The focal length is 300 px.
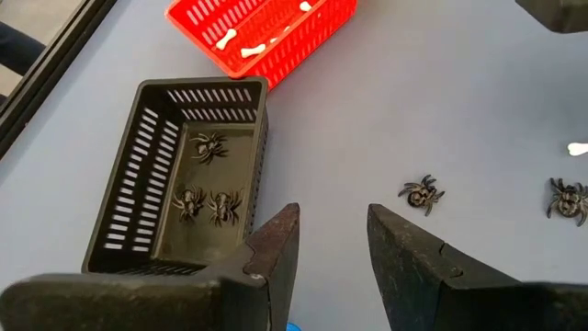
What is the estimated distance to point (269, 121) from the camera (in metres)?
0.27

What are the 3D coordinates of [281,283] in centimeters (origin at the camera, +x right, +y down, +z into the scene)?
(-0.4, 2.8, 7.2)

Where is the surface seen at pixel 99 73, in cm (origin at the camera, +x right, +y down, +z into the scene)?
(-22.7, -11.0, 34.0)

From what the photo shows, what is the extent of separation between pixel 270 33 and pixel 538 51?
0.778 ft

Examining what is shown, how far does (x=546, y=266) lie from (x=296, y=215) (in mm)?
201

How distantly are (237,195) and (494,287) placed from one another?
0.23 meters

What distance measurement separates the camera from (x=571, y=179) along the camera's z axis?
0.21m

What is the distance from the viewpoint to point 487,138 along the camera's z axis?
229 mm

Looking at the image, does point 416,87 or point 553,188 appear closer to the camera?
point 553,188

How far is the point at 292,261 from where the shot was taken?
0.285 feet

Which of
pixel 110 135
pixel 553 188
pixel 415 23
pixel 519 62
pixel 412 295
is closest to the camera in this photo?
pixel 412 295

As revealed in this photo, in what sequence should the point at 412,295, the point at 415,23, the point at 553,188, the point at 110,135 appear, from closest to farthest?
1. the point at 412,295
2. the point at 553,188
3. the point at 415,23
4. the point at 110,135

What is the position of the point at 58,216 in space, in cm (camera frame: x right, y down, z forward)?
(-23.4, 4.7, 28.8)

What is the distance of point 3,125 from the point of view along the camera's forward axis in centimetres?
32.6

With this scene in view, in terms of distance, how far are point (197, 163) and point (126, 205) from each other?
0.224ft

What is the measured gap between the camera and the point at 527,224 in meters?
0.20

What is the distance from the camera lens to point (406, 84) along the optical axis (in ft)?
0.84

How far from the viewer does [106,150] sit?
302 mm

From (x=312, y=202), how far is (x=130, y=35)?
0.30m

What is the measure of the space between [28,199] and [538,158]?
46.3 centimetres

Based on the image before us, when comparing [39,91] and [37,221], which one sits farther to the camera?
[39,91]

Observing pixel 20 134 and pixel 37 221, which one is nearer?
pixel 37 221

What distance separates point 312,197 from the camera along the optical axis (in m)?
0.24
